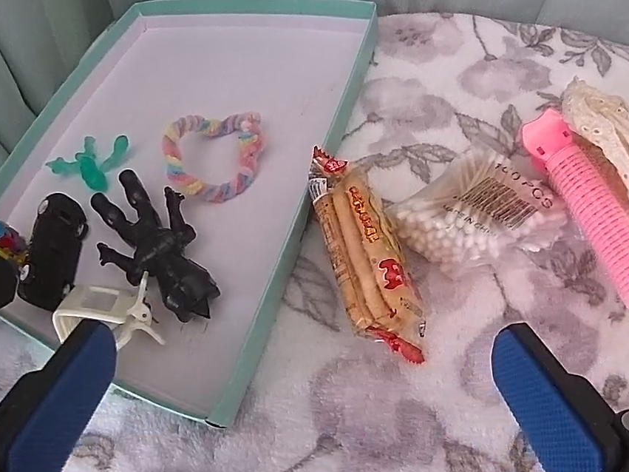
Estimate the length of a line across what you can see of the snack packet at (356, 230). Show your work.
Actual size ≈ 9.8 cm
Edges: (330, 156), (401, 355)
Size in pixels = √((401 - 330)² + (355 - 156)²) = 211 px
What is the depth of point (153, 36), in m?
0.392
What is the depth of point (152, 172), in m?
0.291
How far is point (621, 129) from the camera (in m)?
0.162
